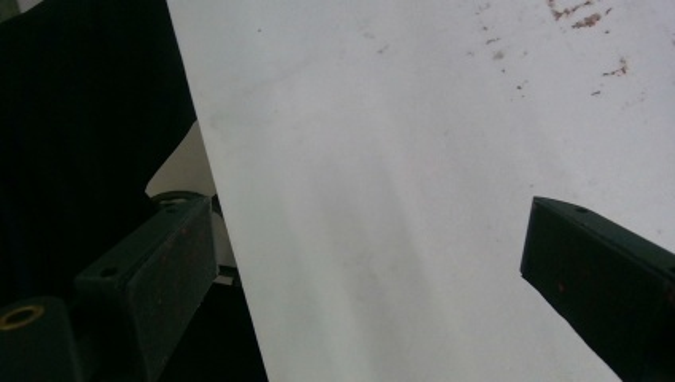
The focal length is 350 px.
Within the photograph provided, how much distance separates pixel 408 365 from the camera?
183mm

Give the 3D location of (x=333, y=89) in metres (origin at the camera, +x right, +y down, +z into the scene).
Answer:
(-0.002, -0.061, 0.211)

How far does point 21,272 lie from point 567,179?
36.8cm

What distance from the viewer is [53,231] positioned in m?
0.273

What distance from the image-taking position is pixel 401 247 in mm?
193

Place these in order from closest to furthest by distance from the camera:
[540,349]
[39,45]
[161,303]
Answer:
[161,303], [540,349], [39,45]

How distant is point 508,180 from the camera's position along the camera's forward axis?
0.192m

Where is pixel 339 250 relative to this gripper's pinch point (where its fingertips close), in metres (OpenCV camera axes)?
(-0.007, 0.028, 0.084)

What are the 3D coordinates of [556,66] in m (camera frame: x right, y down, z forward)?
(0.127, -0.072, 0.198)

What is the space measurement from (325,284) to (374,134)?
9.1 cm

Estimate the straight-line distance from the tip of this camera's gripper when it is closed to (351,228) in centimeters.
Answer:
8.6

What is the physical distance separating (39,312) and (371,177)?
0.162m

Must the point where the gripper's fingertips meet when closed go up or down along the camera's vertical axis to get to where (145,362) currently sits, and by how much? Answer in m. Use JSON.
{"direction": "down", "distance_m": 0.025}

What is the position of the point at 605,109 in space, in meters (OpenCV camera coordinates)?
(0.150, -0.045, 0.192)

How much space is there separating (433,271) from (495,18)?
0.155 metres

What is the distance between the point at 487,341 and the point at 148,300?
0.569ft

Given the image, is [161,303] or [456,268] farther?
[456,268]

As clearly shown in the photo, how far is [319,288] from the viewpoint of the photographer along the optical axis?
0.194 m

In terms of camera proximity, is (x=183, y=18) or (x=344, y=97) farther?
(x=183, y=18)

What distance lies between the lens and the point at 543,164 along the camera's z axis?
0.191 metres

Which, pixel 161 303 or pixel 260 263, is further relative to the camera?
pixel 260 263

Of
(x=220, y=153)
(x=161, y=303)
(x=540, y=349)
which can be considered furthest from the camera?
(x=220, y=153)

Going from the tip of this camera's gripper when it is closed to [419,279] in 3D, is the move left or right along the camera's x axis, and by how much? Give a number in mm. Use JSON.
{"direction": "right", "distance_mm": 36}

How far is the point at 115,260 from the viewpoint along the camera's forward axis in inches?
2.50

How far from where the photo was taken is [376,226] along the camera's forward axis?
7.71 inches

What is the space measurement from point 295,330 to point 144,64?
0.285 meters

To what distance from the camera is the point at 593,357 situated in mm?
174
